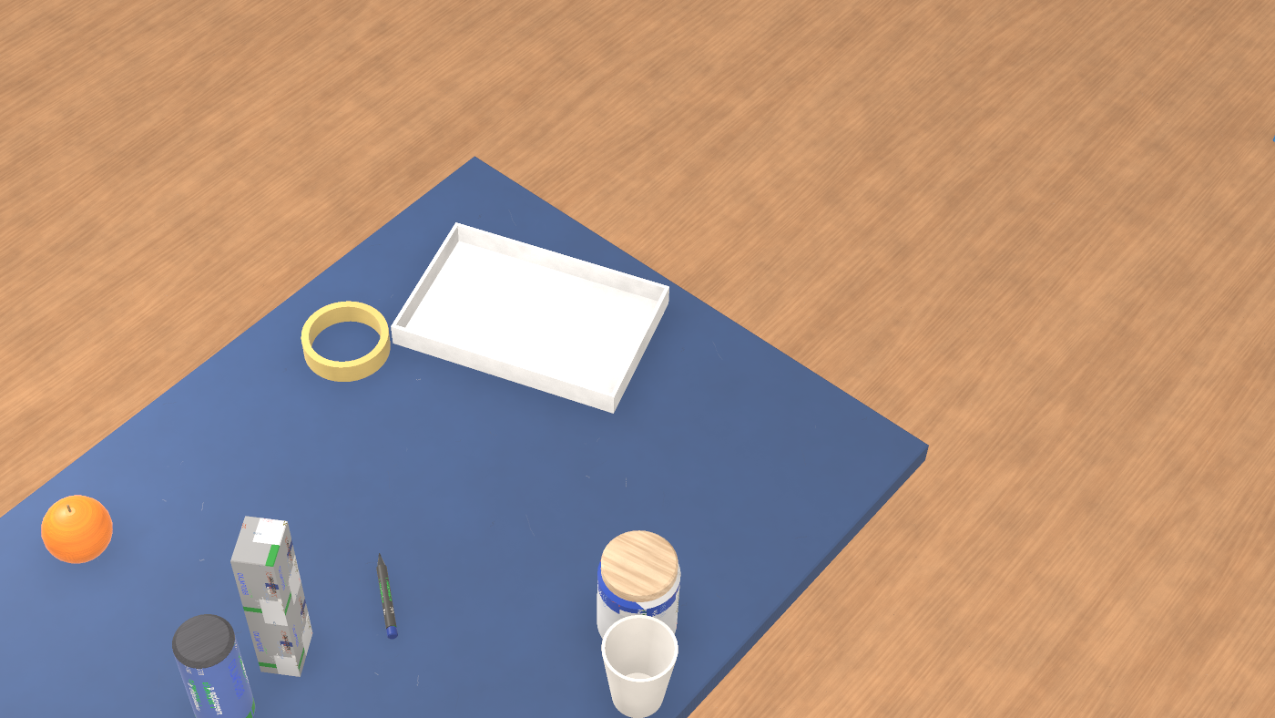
[INFO] distance from camera to the can at pixel <212, 668>: 152 centimeters
[INFO] 3D distance between the can at pixel <212, 668> and the pen at pixel <386, 599>: 22 centimeters
[INFO] closer to viewer the tray at pixel <532, 316> vs the box at pixel <272, 595>: the box
[INFO] range to the pen at pixel <386, 599>: 170 centimeters
[INFO] camera-to-spot at <107, 147> distance: 314 centimeters
[INFO] the spot at <376, 223> camera depth: 304 centimeters
[INFO] depth of the spot at <2, 260>: 297 centimeters
[INFO] the spot at <275, 645> depth: 162 centimeters
